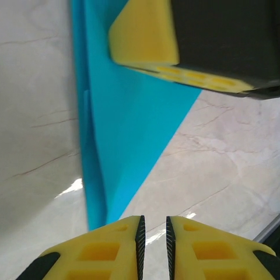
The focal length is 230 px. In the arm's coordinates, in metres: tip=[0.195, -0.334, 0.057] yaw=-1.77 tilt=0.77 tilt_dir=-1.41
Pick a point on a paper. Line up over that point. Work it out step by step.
Paper: pixel (127, 116)
Spot straight below the gripper: (105, 196)
Gap right in the image ≈ 0.015 m
Gap up in the image ≈ 0.041 m
Image right, in the arm's axes = (cos(yaw), sin(yaw)) = (cos(-1.77), sin(-1.77)) = (-0.198, -0.980)
Image up, in the arm's axes = (-sin(yaw), cos(yaw)) = (0.980, -0.198)
Move = gap right × image right + gap up × image up = 0.015 × (-0.198, -0.980) + 0.041 × (0.980, -0.198) = (0.037, -0.023) m
Goal = tip + move = (0.195, -0.334) + (0.037, -0.023) = (0.232, -0.357) m
Length of the move = √(0.037² + (-0.023)²) = 0.044 m
Already lined up (within 0.02 m)? 0.044 ≥ 0.02, so no
